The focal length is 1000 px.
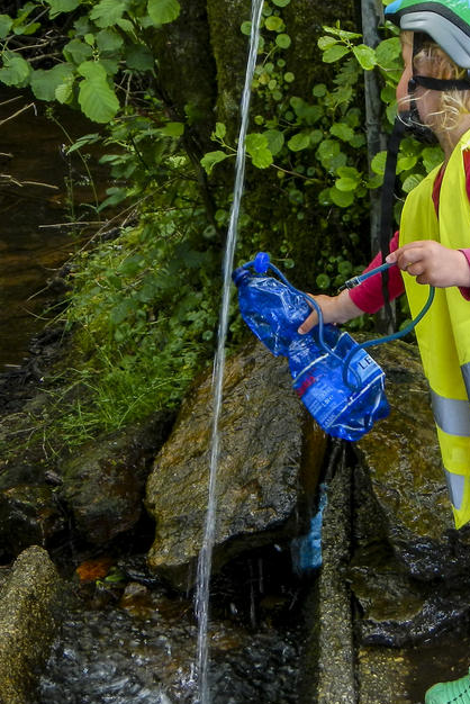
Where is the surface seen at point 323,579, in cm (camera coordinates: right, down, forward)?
(23, 58, 261)

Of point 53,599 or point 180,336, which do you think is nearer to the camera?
point 53,599

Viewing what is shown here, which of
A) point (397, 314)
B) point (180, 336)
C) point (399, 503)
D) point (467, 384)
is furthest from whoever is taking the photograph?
point (180, 336)

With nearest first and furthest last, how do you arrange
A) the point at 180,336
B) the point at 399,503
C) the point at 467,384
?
the point at 467,384
the point at 399,503
the point at 180,336

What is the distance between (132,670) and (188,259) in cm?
152

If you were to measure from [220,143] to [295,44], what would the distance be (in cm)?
41

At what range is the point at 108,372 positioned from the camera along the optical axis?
4.13 meters

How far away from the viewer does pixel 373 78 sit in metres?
2.92

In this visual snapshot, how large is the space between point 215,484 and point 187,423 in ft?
1.36

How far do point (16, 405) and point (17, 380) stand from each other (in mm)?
237

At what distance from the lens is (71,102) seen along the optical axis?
3.15 meters

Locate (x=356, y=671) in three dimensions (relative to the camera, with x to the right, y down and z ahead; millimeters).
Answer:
(281, 733, 2348)

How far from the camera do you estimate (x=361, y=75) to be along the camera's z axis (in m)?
3.06

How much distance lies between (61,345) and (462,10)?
3353 mm

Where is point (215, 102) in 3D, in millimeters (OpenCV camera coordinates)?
(-70, -875, 3454)

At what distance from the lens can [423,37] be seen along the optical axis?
2.10 metres

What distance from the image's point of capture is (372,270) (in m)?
2.21

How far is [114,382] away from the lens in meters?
3.96

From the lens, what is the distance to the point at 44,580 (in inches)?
109

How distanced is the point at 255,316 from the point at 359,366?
331 millimetres

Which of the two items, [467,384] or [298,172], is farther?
[298,172]

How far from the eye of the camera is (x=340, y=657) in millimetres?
2369

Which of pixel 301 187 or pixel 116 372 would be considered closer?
pixel 301 187
